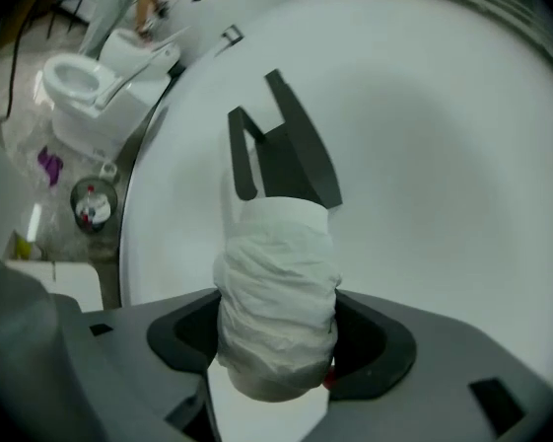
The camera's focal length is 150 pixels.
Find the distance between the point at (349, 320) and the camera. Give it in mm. approximately 62 millimeters
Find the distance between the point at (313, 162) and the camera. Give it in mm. approximately 108 millimeters
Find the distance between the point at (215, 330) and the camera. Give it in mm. approximately 70 millimeters
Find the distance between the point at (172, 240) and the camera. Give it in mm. approximately 323 millimeters
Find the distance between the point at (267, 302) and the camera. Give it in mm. approximately 65 millimeters
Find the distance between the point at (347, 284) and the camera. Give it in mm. approximately 151 millimeters
